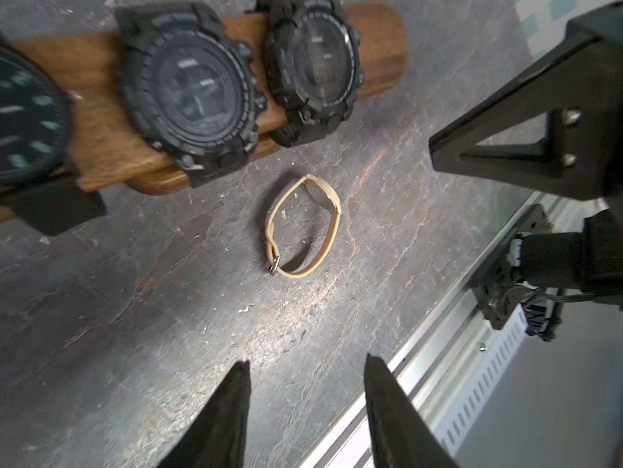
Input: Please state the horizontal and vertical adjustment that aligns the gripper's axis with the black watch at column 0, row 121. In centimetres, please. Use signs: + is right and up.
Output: -9.2, +7.9
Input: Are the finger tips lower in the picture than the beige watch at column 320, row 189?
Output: yes
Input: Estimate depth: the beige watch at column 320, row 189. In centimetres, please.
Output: 19.5
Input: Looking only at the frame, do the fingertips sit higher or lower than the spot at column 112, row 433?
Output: higher
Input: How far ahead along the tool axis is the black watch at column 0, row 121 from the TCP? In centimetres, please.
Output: 2.2
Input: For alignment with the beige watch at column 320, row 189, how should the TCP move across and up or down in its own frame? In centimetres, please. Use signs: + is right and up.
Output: +1.0, +2.4
